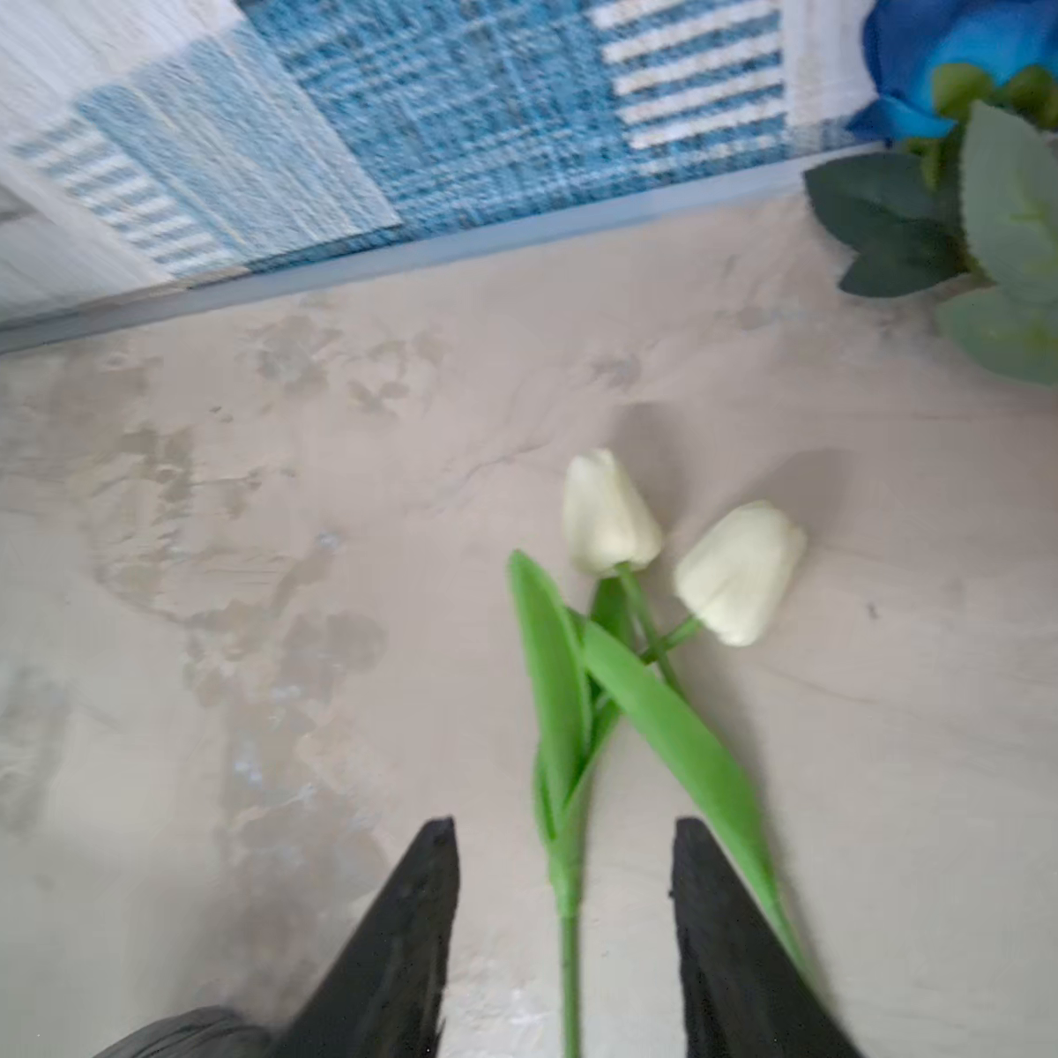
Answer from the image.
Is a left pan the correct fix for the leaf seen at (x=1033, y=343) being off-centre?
no

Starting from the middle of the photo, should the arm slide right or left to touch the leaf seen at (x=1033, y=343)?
right

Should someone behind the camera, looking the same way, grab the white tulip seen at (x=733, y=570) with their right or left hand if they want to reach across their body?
left

